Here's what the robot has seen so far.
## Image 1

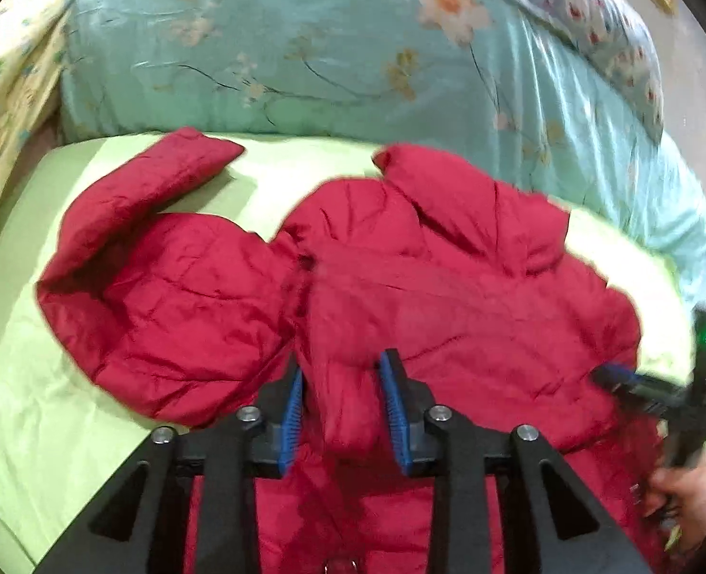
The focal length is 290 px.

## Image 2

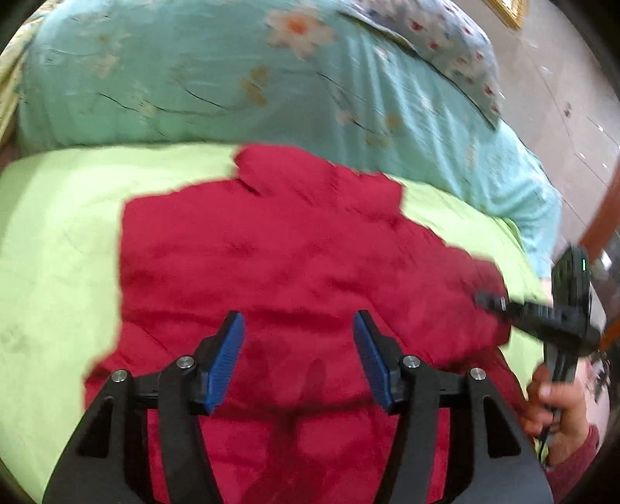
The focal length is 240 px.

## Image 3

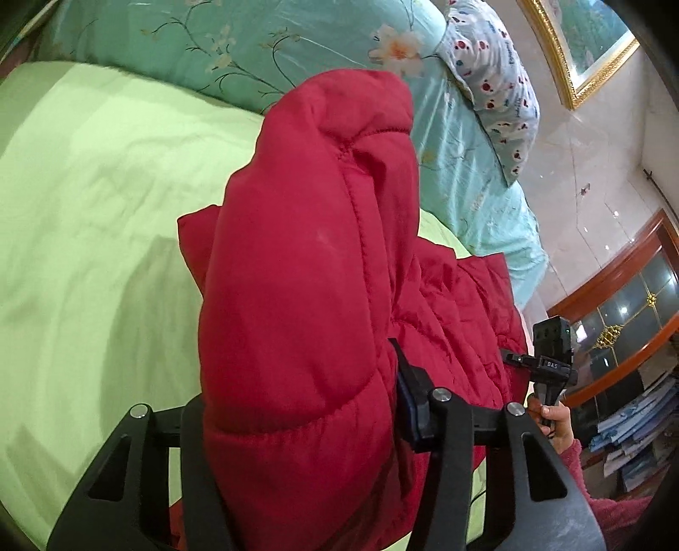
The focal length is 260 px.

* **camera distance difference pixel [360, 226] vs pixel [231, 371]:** 2.8 cm
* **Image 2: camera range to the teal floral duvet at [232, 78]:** 27.5 cm
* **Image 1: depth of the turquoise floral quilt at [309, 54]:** 26.1 cm
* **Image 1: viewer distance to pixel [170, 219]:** 20.8 cm
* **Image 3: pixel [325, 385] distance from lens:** 6.3 cm
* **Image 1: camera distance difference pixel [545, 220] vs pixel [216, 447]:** 23.8 cm
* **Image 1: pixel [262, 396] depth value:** 8.7 cm
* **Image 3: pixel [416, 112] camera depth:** 39.2 cm
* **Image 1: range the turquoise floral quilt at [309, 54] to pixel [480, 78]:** 21.6 cm
